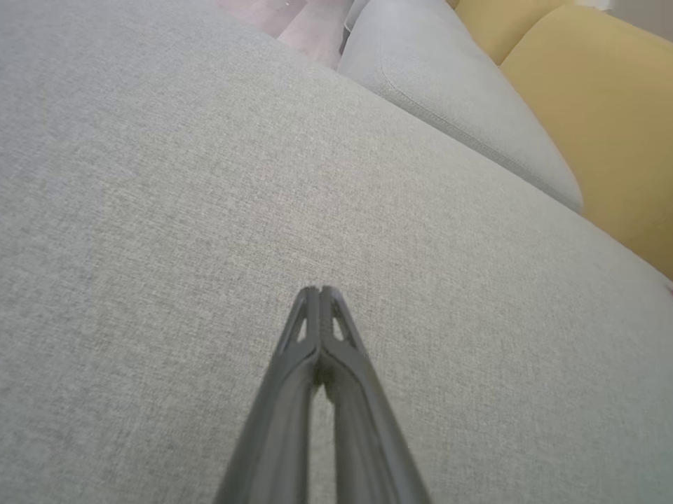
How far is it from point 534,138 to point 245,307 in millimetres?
852

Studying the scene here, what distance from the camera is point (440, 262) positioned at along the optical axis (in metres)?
0.235

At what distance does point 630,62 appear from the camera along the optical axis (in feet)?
2.933

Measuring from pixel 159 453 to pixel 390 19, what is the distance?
1.148 meters

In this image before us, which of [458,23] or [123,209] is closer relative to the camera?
[123,209]

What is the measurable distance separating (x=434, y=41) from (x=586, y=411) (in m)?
0.963

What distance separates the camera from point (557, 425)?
8.03 inches

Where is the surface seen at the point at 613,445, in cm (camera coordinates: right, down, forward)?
(18.1, 12.6, 21.8)

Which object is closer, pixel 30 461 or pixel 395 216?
pixel 30 461

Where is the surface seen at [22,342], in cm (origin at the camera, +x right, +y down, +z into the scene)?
(-11.1, 3.2, 11.0)

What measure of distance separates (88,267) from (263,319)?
7.5cm

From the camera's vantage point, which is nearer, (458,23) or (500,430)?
(500,430)

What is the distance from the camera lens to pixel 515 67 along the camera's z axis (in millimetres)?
1385

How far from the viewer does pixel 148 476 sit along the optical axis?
110 mm

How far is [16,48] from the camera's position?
0.184 m

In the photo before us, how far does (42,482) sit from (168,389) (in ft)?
0.150

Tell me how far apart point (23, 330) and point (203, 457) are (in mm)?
79

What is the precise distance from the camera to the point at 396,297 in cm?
19.8

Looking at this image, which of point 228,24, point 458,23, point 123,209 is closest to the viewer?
point 123,209

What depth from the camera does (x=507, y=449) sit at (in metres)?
0.179

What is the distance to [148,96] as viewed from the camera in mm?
205

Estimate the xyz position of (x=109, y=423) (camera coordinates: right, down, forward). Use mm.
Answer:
(-79, 60, 111)

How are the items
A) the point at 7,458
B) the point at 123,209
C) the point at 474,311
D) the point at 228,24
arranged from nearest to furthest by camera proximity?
1. the point at 7,458
2. the point at 123,209
3. the point at 474,311
4. the point at 228,24
